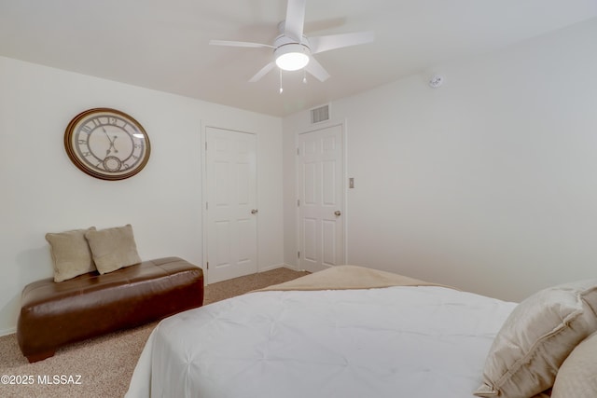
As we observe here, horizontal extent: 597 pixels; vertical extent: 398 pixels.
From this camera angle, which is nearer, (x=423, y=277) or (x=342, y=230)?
(x=423, y=277)

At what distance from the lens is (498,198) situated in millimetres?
2271

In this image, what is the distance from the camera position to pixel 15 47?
2.14 meters

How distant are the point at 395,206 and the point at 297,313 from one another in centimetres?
203

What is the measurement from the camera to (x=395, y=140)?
295 cm

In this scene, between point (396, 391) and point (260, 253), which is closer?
point (396, 391)

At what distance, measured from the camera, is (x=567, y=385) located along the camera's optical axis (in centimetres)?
60

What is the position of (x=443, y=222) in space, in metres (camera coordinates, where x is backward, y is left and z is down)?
(-2.61, -1.44, 0.23)

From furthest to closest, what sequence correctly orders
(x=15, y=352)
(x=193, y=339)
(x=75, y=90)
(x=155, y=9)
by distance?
1. (x=75, y=90)
2. (x=15, y=352)
3. (x=155, y=9)
4. (x=193, y=339)

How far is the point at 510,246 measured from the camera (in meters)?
2.23

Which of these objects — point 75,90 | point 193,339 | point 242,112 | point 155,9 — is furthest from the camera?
point 242,112

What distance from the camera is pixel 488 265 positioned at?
2.35 m

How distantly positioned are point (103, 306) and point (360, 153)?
9.78 feet

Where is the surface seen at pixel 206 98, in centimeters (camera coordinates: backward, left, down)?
(-337, 117, -129)

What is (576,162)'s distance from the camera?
1.94 m

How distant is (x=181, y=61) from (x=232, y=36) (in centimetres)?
67

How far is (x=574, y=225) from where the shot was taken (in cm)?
196

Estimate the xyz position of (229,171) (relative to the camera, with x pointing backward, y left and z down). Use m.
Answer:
(-3.75, 0.98, -0.40)

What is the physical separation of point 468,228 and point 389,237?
0.81 m

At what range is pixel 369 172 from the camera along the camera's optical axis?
126 inches

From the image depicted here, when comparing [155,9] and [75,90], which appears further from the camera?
[75,90]

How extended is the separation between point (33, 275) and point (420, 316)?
3264mm

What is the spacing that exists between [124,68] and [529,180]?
12.2 feet
